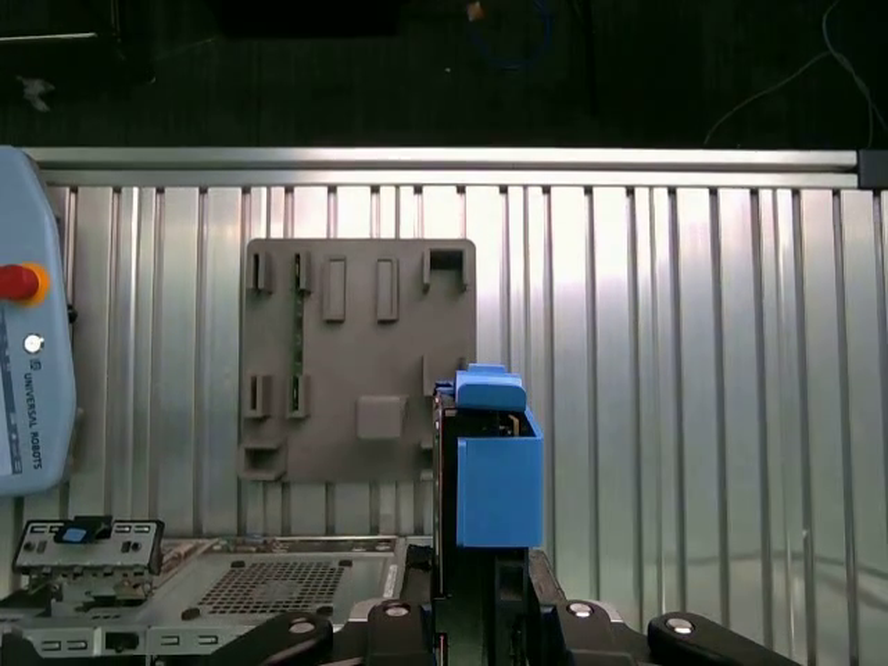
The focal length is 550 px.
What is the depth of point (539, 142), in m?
1.338
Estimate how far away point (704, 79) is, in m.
1.364
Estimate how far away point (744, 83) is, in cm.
136.7
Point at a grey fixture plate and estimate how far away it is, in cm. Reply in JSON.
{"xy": [361, 360], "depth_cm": 49.0}
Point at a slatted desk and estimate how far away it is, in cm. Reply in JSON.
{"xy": [694, 347], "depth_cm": 50.8}
